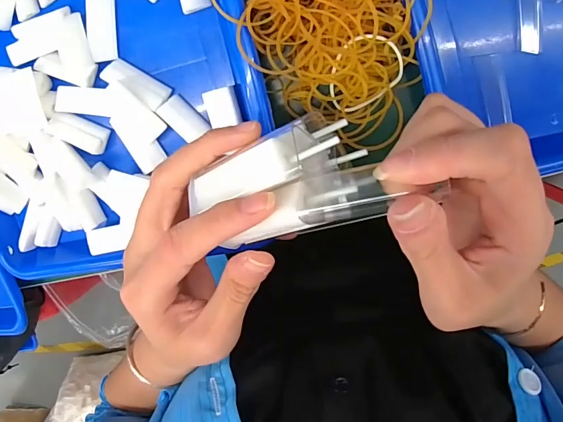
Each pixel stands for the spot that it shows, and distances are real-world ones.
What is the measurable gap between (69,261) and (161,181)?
6.96 inches

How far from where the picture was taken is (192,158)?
6.68 inches

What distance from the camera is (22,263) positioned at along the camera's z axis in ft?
0.94

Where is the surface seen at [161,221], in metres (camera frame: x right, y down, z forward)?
(-0.054, 0.005, 0.178)

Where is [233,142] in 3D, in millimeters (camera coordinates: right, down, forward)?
(-19, -28, 167)

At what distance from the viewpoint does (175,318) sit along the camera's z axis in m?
0.19

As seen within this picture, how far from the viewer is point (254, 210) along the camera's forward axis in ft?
0.48

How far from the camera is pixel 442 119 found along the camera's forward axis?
13.3cm

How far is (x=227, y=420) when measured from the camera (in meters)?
0.19

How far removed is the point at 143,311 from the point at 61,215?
141mm

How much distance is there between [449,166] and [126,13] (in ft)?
0.74

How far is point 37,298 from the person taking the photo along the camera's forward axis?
659mm

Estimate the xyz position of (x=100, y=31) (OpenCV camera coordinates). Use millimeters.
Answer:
(-115, -117, 229)

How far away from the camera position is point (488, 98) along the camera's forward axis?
240 mm

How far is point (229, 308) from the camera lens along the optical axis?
17.9cm
